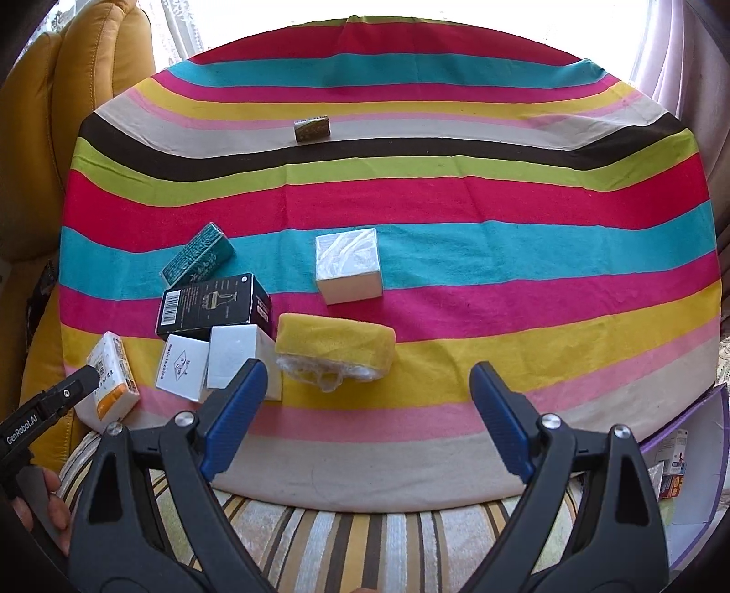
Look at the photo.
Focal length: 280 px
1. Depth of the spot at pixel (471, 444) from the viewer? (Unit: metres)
Roughly 0.150 metres.
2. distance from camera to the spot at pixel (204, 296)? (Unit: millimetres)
The depth is 170 millimetres.
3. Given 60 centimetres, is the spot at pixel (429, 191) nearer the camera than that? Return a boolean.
true
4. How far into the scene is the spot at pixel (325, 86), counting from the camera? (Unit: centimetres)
Roughly 38.8 centimetres.
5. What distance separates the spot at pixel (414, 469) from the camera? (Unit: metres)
About 0.146 metres from the camera.
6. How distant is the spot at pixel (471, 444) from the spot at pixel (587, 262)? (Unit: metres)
I'd say 0.203 metres.
